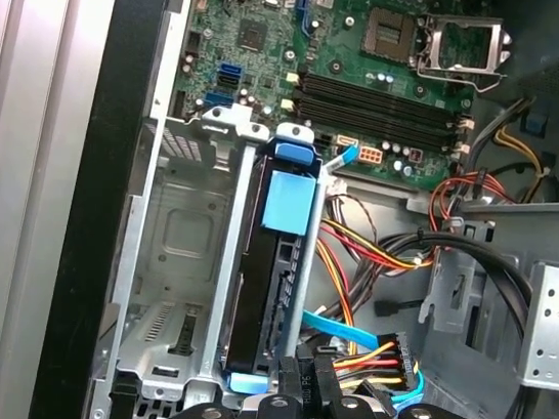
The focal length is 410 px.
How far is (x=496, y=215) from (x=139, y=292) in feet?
0.899

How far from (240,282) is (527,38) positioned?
290 millimetres

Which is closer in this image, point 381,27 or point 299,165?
point 299,165

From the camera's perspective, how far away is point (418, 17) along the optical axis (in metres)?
0.338

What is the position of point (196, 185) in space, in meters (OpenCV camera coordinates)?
(-0.067, -0.019, 0.325)

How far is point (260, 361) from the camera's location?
0.183 m

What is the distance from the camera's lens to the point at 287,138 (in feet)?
0.593

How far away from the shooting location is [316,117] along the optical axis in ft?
1.048

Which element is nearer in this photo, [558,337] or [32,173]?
[558,337]

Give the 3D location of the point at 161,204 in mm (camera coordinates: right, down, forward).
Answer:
(-94, -4, 322)

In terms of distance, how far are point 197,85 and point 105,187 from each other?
0.180 m

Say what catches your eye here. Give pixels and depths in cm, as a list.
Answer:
- disk [262, 285]: 18.4 cm
- drive cage [176, 264]: 32.3 cm
- motherboard [366, 79]: 33.3 cm
- blue bracket [294, 201]: 18.2 cm

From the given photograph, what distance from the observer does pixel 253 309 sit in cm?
18.3

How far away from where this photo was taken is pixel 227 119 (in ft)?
0.581

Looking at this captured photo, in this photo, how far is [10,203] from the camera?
309 mm

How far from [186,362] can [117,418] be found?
4.5cm

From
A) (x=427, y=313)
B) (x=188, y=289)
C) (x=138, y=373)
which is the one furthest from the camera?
(x=188, y=289)

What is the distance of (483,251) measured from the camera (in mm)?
266
